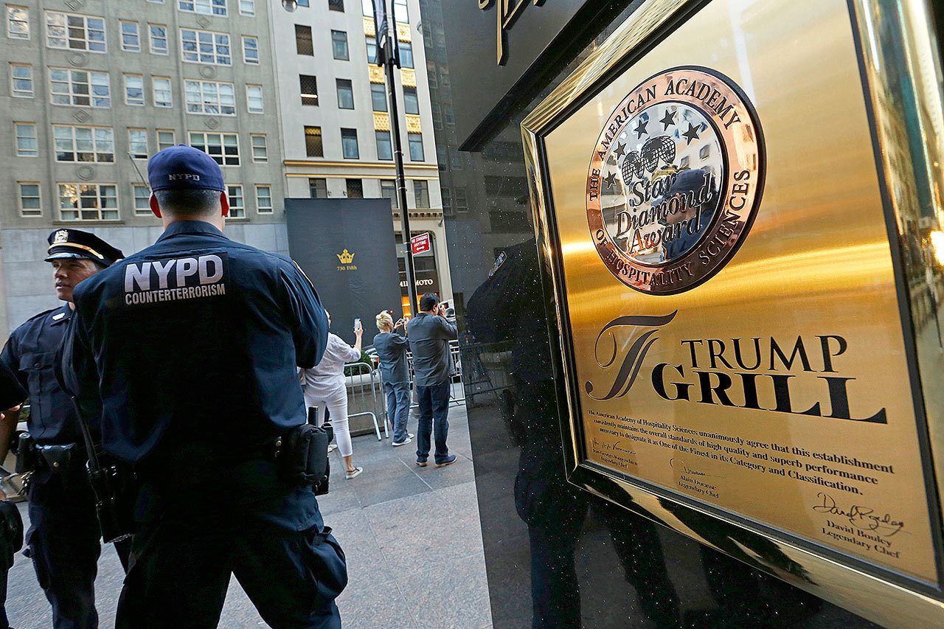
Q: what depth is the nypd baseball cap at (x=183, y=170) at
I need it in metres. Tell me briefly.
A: Maybe 1.59 metres.
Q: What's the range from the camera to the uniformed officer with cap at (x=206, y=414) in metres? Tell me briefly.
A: The depth is 1.40 metres.
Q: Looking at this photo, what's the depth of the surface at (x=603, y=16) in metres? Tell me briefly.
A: Around 0.91 metres.
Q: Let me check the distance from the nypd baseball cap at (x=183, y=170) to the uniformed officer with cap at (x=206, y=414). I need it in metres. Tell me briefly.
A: Straight line: 0.64 metres.
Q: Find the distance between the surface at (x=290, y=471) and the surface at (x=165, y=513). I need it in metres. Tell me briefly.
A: ~0.28 metres
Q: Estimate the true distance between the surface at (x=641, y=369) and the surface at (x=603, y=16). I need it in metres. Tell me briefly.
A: Best guess: 0.52 metres.
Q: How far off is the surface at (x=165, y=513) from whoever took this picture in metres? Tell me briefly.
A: Its depth is about 1.41 metres.
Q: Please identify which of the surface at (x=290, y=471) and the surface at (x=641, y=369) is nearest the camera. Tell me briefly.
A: The surface at (x=641, y=369) is closer.
